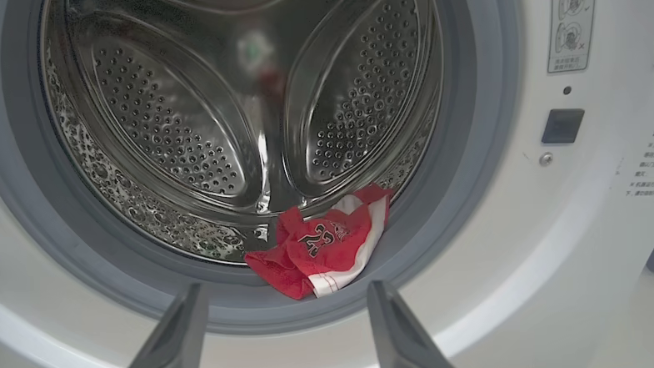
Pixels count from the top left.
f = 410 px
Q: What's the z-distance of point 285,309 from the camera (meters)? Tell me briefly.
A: The camera is separated from point 285,309 by 0.318 meters.
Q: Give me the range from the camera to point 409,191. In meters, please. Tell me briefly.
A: Relative to the camera, point 409,191 sits at a depth of 0.297 meters.
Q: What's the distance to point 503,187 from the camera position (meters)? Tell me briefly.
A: Point 503,187 sits 0.293 meters from the camera.
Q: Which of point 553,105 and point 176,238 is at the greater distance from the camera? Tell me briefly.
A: Between point 553,105 and point 176,238, the object deeper in the scene is point 176,238.
